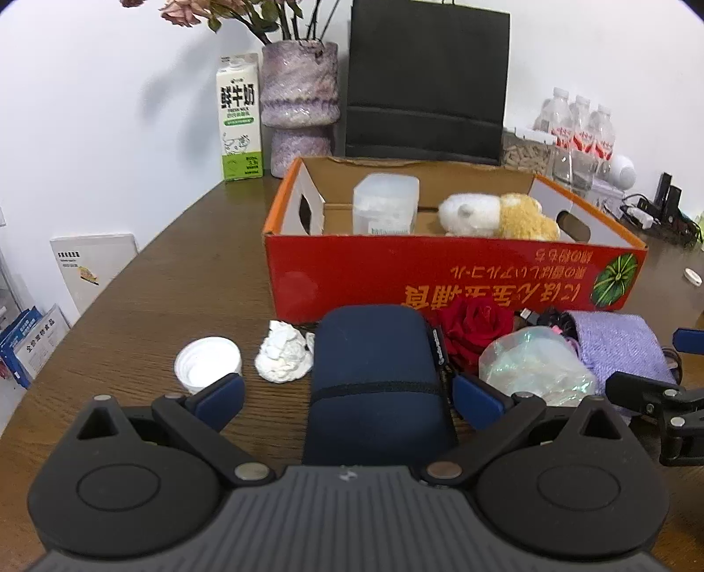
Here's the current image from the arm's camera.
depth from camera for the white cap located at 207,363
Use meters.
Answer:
0.181m
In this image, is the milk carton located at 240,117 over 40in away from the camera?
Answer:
nope
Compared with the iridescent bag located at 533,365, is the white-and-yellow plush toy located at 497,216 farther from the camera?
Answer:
yep
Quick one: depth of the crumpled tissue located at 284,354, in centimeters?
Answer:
18.8cm
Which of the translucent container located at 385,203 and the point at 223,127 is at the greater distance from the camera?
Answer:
the point at 223,127
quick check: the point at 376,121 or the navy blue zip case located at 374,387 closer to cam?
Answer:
the navy blue zip case located at 374,387
